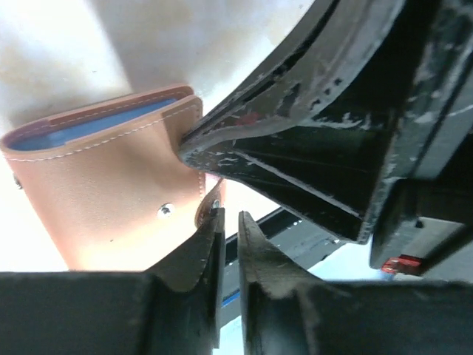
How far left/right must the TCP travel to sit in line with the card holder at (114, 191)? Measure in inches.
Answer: Left by 1.8 in
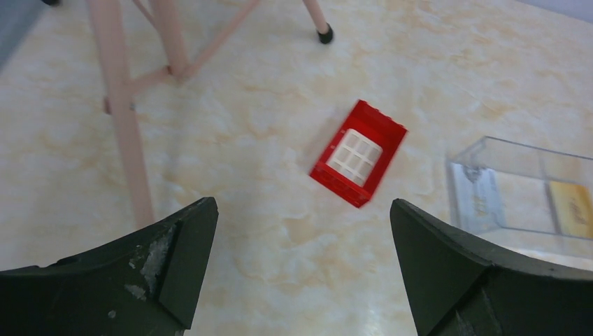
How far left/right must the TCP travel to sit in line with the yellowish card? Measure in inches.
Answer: Right by 13.3 in
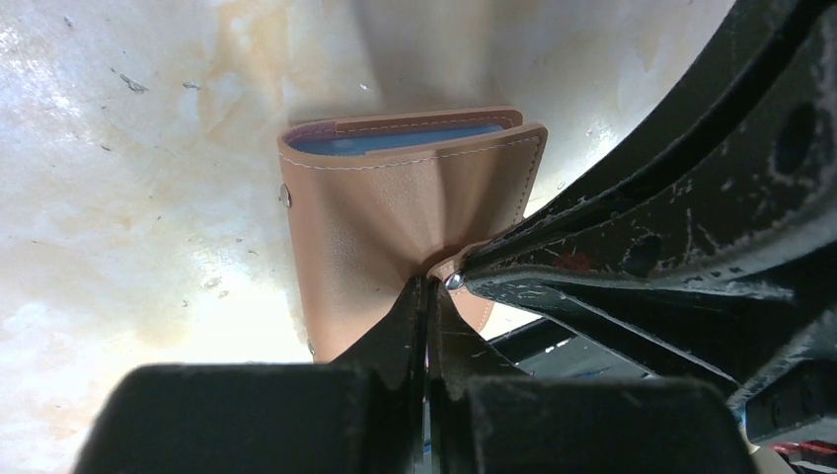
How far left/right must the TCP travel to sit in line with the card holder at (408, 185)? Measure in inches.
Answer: Left by 0.2 in
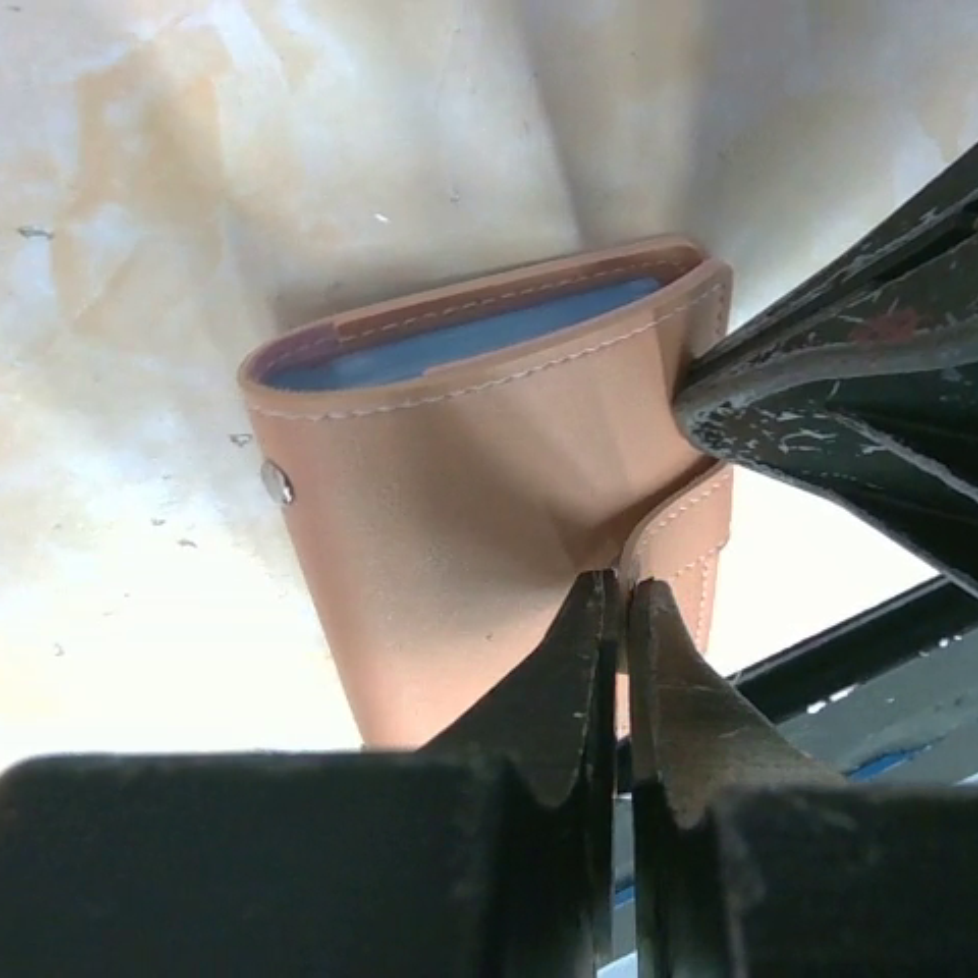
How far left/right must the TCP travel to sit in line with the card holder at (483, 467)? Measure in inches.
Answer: Left by 0.8 in
